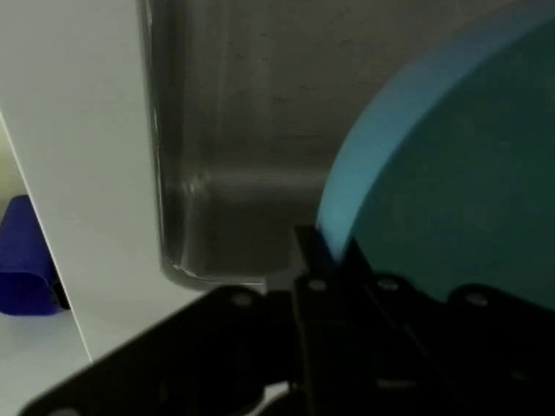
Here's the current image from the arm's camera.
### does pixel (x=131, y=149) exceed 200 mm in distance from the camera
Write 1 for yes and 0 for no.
1

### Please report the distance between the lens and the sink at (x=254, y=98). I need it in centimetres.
51.2 cm

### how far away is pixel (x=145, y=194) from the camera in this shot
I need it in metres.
0.420 m

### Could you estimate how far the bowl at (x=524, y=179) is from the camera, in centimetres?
20.5 cm

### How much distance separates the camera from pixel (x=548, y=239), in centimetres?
21.9 cm

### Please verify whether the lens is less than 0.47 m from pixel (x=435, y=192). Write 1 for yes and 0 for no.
1

